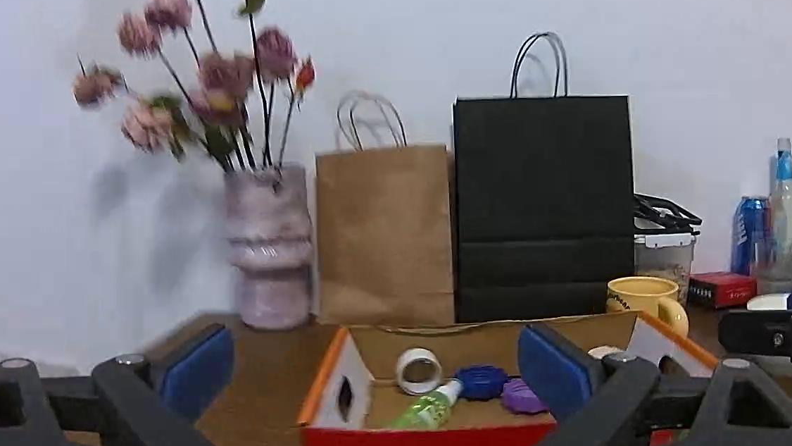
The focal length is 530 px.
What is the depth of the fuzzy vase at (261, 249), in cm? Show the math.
Physical size ≈ 12.2 cm
Edge pixels: (230, 253), (311, 245)
Apparent size = sqrt((311 - 230)^2 + (253 - 245)^2) = 81 px
Distance from the camera = focal length * physical size / apparent size = 530 * 12.2 / 81 = 79.8 cm
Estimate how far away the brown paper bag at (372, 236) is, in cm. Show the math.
Physical size ≈ 20.9 cm
Edge pixels: (316, 238), (451, 234)
Apparent size = sqrt((451 - 316)^2 + (238 - 234)^2) = 135 px
Distance from the camera = focal length * physical size / apparent size = 530 * 20.9 / 135 = 82.1 cm
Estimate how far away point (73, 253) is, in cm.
92.4
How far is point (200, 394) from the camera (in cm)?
11.9
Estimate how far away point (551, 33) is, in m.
0.787
